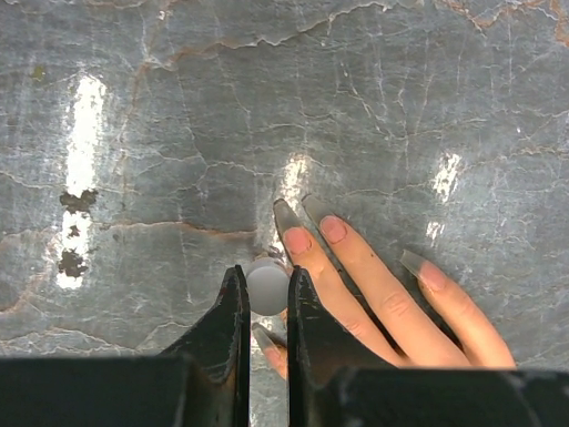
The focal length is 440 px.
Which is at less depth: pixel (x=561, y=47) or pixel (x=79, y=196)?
pixel (x=79, y=196)

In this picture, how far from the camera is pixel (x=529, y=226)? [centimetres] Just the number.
22

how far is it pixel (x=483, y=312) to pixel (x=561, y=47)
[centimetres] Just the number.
13

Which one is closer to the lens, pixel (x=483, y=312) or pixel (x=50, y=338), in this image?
pixel (x=50, y=338)

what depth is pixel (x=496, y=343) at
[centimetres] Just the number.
20

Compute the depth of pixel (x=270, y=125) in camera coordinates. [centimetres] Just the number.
17

